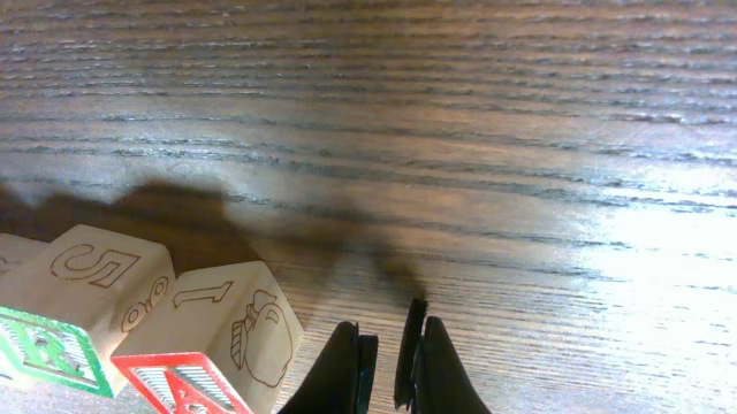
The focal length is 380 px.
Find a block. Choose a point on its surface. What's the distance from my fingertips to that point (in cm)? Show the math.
Where the fingertips would meet: pixel (364, 342), depth ≈ 9.5 cm
Block: pixel (205, 355), depth ≈ 8.0 cm
Ahead = object depth − fingertip depth = 8.0 − 9.5 = -1.5 cm
Right of the fingertips ≈ -3.4 cm
Down from the fingertips ≈ -0.3 cm
Distance = √(ahead² + right² + down²) = √((-1.5)² + (-3.4)² + (-0.3)²) = 3.7 cm
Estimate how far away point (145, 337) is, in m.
0.088
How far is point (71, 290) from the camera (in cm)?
9.0
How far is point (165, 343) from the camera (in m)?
0.085
